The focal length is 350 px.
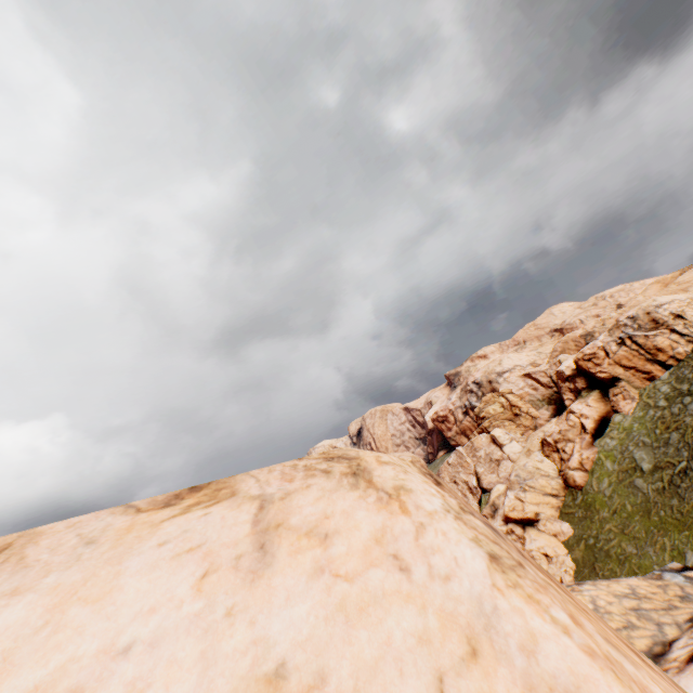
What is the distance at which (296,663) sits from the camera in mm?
2725

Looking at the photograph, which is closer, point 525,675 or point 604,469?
point 525,675

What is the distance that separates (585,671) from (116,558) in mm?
4371

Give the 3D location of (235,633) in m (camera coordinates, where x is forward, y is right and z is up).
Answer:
(2.90, -0.93, -2.40)

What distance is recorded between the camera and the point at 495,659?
2.88 m

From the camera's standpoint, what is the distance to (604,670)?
293 centimetres

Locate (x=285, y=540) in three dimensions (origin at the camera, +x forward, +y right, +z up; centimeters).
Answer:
(391, -69, -219)

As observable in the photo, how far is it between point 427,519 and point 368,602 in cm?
146

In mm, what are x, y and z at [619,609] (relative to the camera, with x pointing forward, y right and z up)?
(6500, 5129, -4926)

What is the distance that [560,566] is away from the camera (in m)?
27.1

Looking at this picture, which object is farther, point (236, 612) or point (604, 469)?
point (604, 469)

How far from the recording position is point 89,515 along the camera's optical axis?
4.19 meters

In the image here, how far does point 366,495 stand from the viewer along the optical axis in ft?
15.8

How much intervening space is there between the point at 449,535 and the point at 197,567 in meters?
2.85

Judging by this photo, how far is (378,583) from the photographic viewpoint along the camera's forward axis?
11.4 feet

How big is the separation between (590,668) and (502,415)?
4650 centimetres

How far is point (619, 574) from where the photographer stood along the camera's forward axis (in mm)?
22891

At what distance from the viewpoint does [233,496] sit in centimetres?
461

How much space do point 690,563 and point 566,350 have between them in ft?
87.4

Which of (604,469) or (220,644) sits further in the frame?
(604,469)

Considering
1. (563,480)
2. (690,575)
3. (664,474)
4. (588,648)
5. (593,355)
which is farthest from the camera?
(593,355)

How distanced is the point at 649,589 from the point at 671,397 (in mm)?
29630

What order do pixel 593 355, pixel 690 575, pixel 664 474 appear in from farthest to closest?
pixel 593 355
pixel 664 474
pixel 690 575
